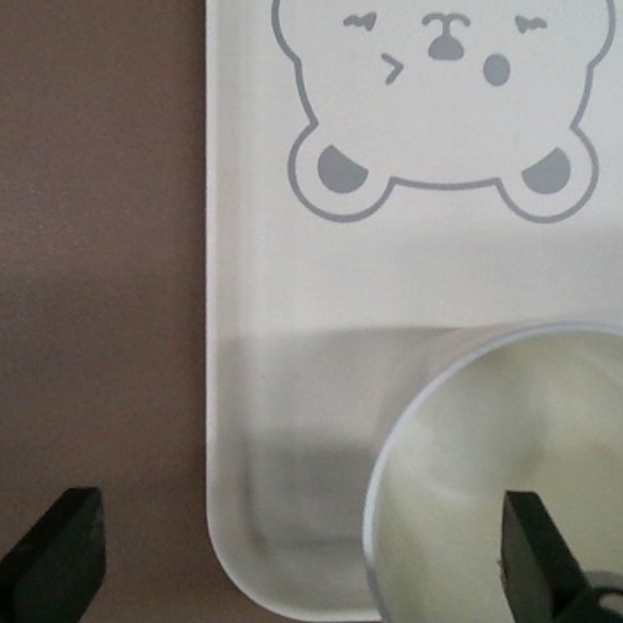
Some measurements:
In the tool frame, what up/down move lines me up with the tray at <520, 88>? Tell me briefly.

It's 11.4 cm up in the gripper's frame.

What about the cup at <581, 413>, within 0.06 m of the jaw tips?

no

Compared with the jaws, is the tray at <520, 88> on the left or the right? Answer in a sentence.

Aligning the TCP with the tray at <520, 88> requires a shift to the right.

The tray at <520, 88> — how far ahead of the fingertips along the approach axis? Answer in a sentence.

In the gripper's forward direction, the gap from the tips to the tray at <520, 88> measures 5.1 cm.

